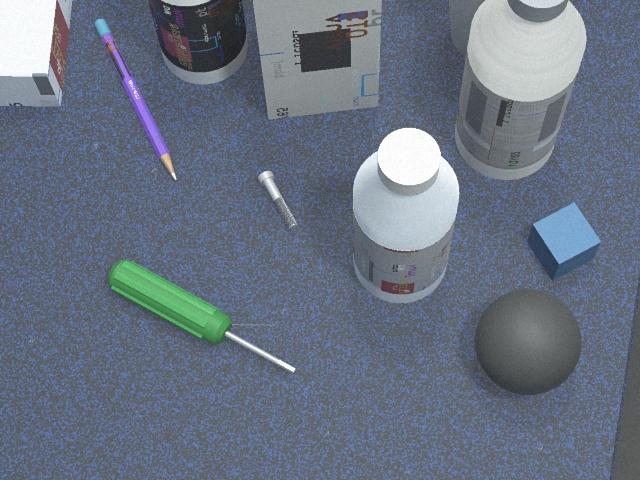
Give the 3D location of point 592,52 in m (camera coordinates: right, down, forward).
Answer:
(0.165, -0.114, 0.815)

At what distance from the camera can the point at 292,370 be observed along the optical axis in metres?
0.734

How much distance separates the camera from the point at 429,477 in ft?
2.369

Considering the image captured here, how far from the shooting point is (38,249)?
30.57 inches

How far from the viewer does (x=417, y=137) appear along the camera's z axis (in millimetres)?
645

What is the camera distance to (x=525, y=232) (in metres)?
0.773

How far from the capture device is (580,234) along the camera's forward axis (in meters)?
0.743

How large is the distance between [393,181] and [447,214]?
0.047 m

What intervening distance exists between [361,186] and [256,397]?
14.4 centimetres

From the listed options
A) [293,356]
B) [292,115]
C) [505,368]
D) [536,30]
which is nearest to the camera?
[536,30]

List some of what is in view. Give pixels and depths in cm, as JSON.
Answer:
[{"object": "bottle", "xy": [403, 217], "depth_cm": 66.0}, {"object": "cube", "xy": [563, 241], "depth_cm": 74.1}]

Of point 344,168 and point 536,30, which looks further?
point 344,168

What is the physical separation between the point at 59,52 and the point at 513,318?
12.48 inches

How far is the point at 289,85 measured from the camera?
767 millimetres

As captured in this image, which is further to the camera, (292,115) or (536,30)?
(292,115)

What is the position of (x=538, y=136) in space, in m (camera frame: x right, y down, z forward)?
(0.120, -0.057, 0.737)

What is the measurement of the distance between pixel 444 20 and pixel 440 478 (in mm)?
283

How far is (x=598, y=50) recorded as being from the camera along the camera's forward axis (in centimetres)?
81.6
